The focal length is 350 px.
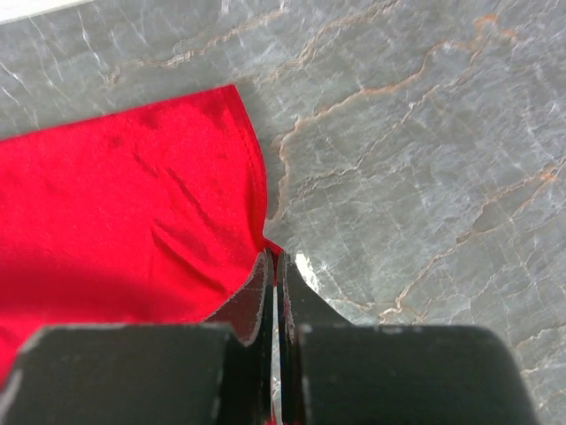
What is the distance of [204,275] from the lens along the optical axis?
0.194 m

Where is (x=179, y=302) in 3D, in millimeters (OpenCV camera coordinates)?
(-58, 50, 194)

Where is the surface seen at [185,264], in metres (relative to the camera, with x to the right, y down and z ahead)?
(-0.054, 0.028, 0.193)

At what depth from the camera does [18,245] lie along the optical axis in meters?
0.184

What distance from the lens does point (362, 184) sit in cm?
20.6

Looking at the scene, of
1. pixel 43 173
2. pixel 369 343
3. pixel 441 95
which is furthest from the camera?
pixel 441 95

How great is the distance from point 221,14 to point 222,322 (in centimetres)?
18.0

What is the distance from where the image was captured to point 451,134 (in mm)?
208

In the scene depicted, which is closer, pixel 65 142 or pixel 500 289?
pixel 65 142

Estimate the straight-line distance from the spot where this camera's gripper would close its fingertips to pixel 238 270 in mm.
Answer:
52

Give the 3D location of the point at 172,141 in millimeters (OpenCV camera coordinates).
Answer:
(-60, -40, 190)

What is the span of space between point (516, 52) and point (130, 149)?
234 mm

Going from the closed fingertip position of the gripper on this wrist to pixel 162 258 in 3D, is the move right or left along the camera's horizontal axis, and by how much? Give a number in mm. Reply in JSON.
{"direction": "left", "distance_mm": 64}

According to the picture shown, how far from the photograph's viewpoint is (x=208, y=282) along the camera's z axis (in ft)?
0.638

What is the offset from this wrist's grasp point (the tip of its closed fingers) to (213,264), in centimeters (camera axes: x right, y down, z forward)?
(-3.6, 0.8, 4.5)

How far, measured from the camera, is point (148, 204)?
0.189m

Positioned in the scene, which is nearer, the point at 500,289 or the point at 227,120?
the point at 227,120

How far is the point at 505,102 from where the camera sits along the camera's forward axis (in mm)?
209

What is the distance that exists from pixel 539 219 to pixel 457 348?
0.235 metres

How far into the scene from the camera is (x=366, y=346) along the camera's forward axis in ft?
0.107

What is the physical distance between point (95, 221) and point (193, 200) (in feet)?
0.178

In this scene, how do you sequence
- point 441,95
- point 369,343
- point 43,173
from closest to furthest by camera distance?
point 369,343
point 43,173
point 441,95

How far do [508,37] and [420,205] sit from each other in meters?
0.114

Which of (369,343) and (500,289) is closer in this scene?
(369,343)

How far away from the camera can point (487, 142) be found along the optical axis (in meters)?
0.210

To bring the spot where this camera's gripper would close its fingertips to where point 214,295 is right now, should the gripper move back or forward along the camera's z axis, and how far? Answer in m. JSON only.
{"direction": "forward", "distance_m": 0.047}

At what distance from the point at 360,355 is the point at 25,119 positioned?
0.744 feet
